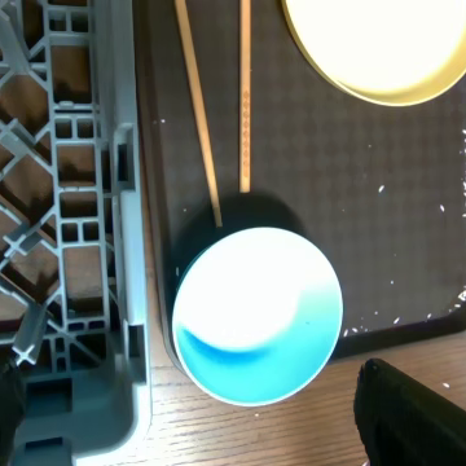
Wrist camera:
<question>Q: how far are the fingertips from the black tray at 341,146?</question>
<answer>0.286 meters.</answer>
